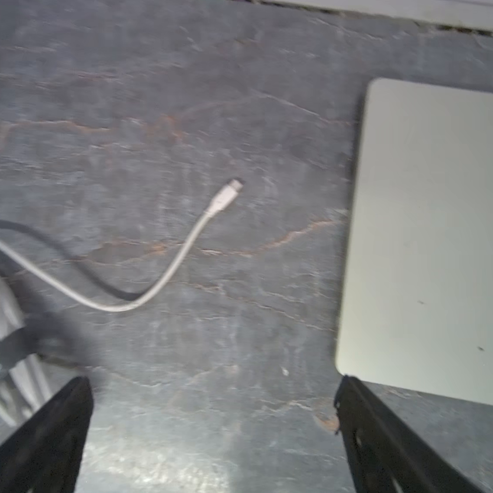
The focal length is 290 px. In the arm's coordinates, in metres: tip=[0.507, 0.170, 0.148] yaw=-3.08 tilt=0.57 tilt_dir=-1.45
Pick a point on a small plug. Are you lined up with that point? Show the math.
Small plug: pixel (227, 194)
Where the gripper would land: (216, 323)
Gap right in the picture ≈ 0.008 m
Gap up in the picture ≈ 0.094 m
Picture right, in the arm's axes = (cos(yaw), sin(yaw)) = (cos(-3.08), sin(-3.08)) = (-0.998, -0.062)
Picture up, in the arm's axes = (-sin(yaw), cos(yaw)) = (0.062, -0.998)
Move = gap right × picture right + gap up × picture up = 0.008 × (-0.998, -0.062) + 0.094 × (0.062, -0.998) = (-0.002, -0.094) m
Target = tip + move = (0.507, 0.170) + (-0.002, -0.094) = (0.505, 0.076) m
Distance to move = √((-0.002)² + (-0.094)²) = 0.094 m
Lined up (within 0.02 m)? 0.094 ≥ 0.02, so no
